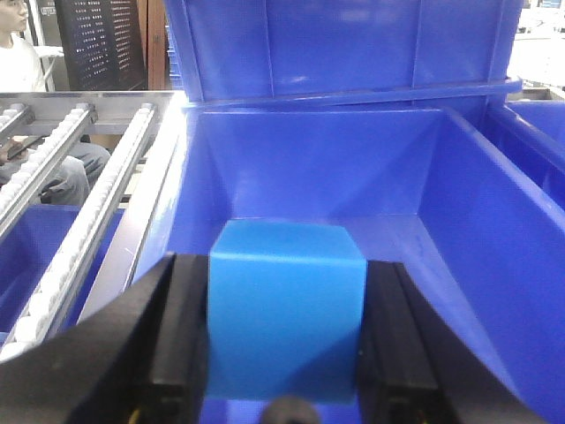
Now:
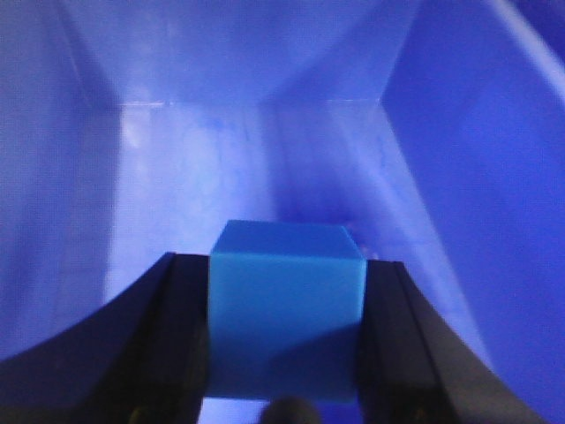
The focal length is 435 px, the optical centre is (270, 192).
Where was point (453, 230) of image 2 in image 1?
[476, 292]
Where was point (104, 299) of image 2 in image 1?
hidden
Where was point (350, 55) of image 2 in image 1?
[391, 180]
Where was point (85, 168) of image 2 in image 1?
hidden
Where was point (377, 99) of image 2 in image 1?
[415, 213]
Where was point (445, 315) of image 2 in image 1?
[476, 353]
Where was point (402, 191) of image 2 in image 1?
[438, 272]
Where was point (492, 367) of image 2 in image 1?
[515, 388]
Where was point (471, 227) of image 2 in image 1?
[487, 285]
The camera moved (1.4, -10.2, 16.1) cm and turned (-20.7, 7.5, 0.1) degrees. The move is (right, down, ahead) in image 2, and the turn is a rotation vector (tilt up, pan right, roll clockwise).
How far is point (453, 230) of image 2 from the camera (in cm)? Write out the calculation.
In image 1: (476, 292)
Lens distortion: small
With the camera's turn undone = (476, 292) rotated by (20.7, -7.5, -0.1) degrees = (407, 131)
Disparity in y = 131 - 230 = -99 px
Pixels from centre = 131 - 192 = -61 px
Depth = (focal length · move down - pixels from centre · move ahead) / disparity = (435 · (-10.2) - (-61) · 16.1) / (-99) = (-4437 - (-982.1)) / (-99) = -3454.9 / (-99) = 34.9 cm
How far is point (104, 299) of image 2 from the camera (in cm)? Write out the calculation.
In image 1: hidden, so can't triangulate
Depth ≈ 32.1 cm
